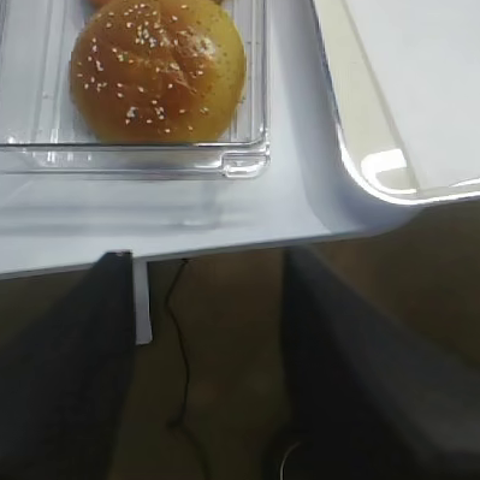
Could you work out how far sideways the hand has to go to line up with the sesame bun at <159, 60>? Just about 1.9 cm left.
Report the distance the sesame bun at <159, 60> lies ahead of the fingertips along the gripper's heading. Looks like 18.3 cm.
